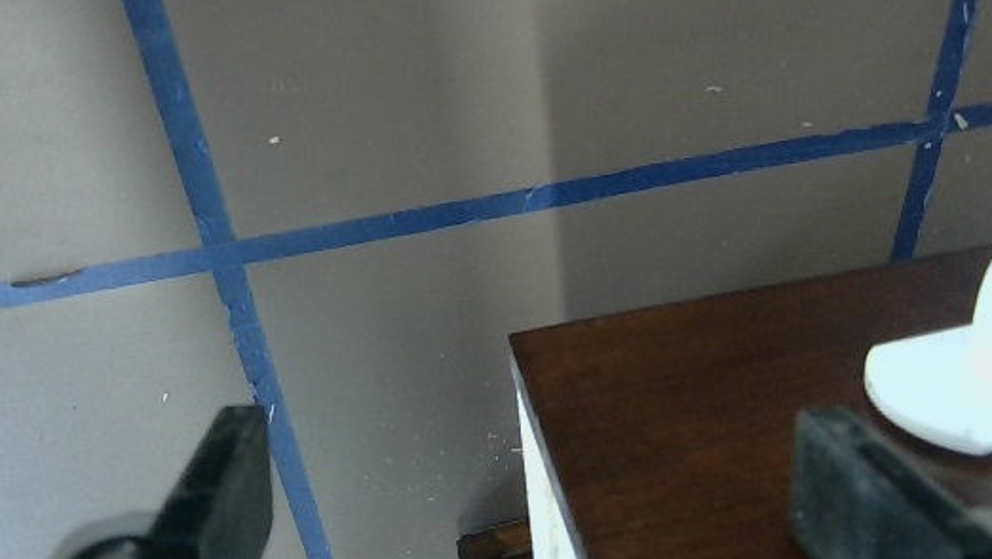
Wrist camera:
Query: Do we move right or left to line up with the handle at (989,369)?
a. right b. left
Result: a.
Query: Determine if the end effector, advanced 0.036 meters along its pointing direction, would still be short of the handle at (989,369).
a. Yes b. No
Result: b.
